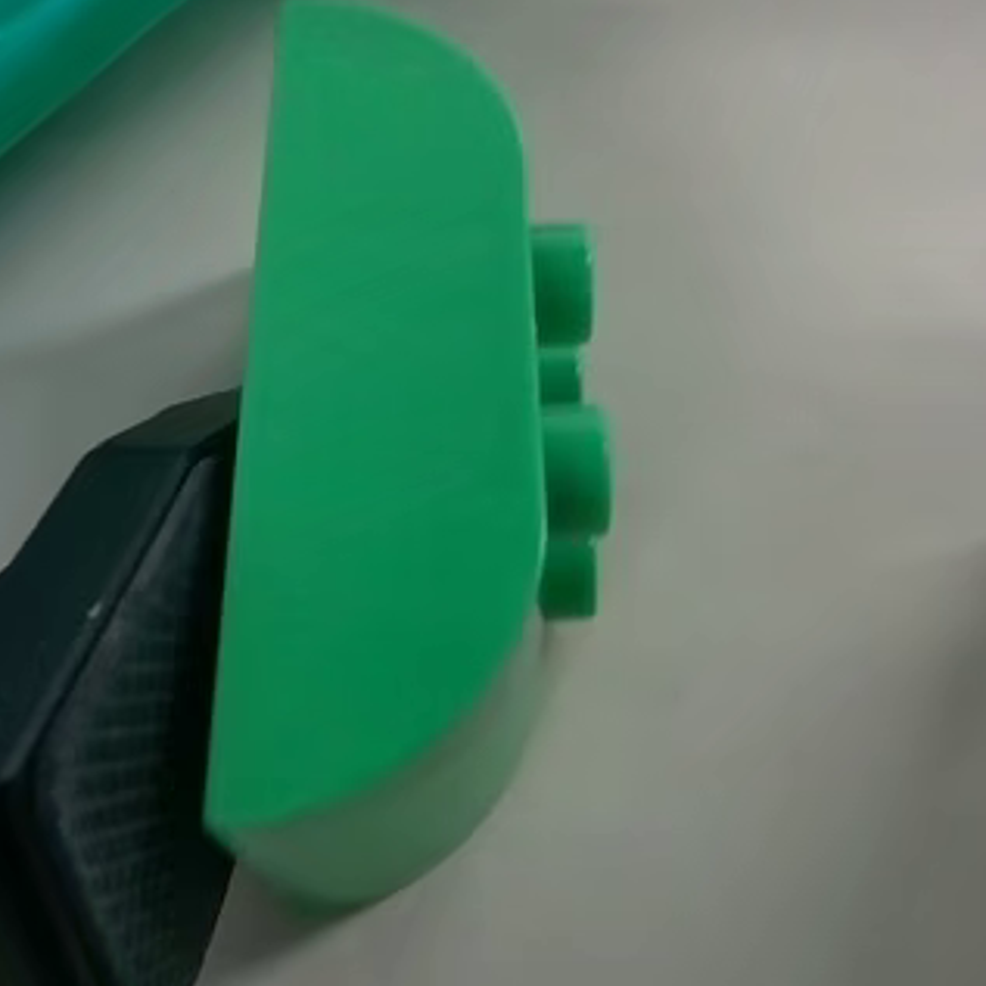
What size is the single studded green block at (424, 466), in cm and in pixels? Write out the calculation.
Actual span ≈ 6.1 cm
Edge pixels: (385, 895), (463, 50)
Apparent span = sqrt((463 - 385)^2 + (895 - 50)^2) = 849 px
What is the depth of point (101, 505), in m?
0.068
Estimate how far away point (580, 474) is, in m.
0.085
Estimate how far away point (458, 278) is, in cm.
8.2
